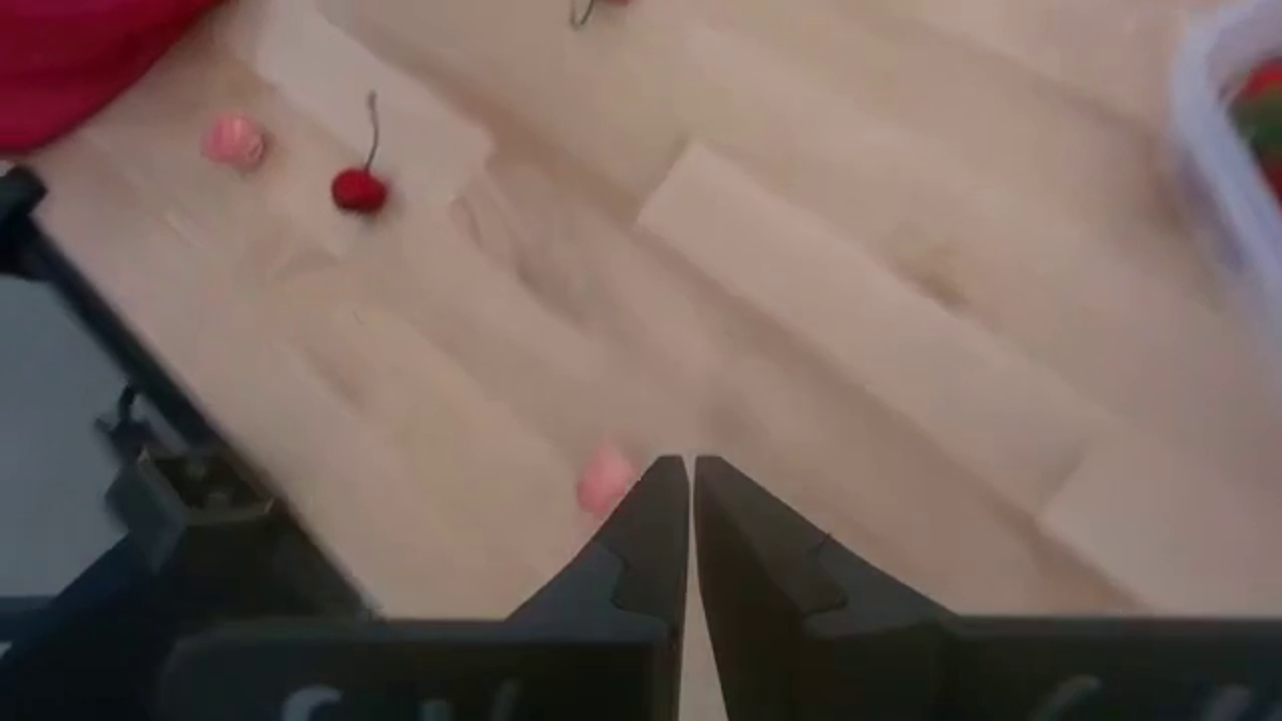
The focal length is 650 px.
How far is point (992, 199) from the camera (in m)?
0.242
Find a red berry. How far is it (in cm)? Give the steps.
Location: (357, 189)
Edge pixels: (331, 191), (387, 191)
Size in the image = 387 − 331 = 56 px
Physical size ≈ 2.5 cm
Distance = focal length × physical size / size in the image = 650 × 2.5 / 56 = 29.0 cm
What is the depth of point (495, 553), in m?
0.271
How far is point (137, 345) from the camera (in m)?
0.344
